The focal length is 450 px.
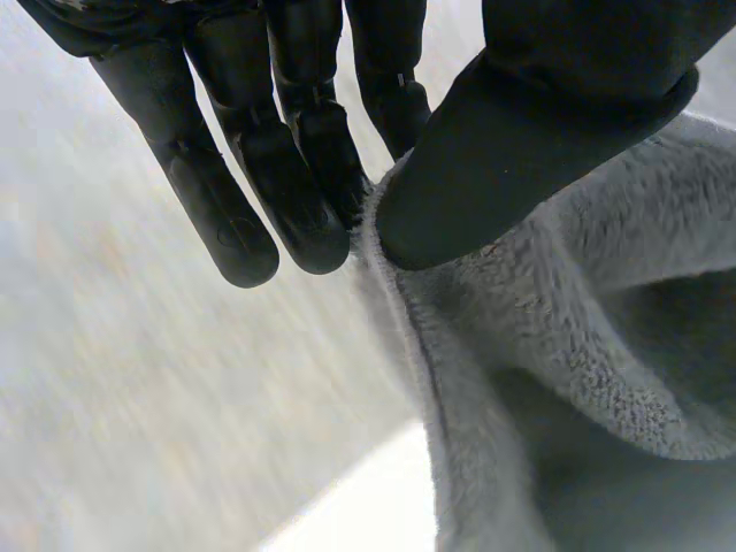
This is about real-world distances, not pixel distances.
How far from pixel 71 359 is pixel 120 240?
146 millimetres

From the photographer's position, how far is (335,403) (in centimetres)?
58.3

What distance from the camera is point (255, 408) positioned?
0.554 m

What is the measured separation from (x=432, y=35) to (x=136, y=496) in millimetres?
774

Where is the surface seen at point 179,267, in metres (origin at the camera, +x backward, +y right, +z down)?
(-0.557, -0.234, -0.015)

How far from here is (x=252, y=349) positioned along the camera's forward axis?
566 millimetres

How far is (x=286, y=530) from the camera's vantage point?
53.1cm

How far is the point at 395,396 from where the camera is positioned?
60.8 centimetres

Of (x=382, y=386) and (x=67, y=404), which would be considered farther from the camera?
(x=382, y=386)

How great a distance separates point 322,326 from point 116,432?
0.267 m

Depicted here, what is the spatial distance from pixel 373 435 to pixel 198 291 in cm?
29.0

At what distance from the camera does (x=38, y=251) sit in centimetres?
51.5

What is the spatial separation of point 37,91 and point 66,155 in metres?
0.086

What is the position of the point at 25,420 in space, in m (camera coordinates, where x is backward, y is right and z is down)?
(-0.485, -0.372, 0.153)

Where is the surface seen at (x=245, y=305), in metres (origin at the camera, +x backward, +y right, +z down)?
(-0.572, -0.157, 0.032)

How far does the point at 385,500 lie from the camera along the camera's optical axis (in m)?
0.470

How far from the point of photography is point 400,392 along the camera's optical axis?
0.611 metres

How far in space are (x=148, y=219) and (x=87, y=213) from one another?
6.7 cm

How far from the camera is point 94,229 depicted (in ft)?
1.758
